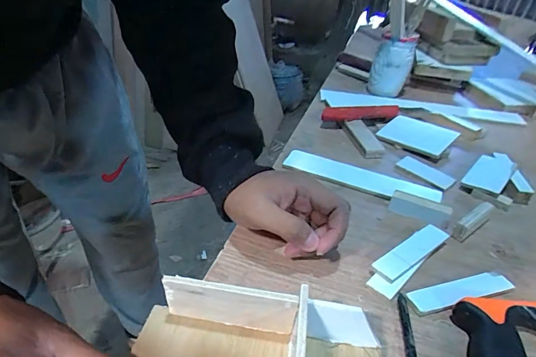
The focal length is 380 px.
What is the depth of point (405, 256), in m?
0.361
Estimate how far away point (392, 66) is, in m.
0.653
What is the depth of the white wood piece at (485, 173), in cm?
48.2
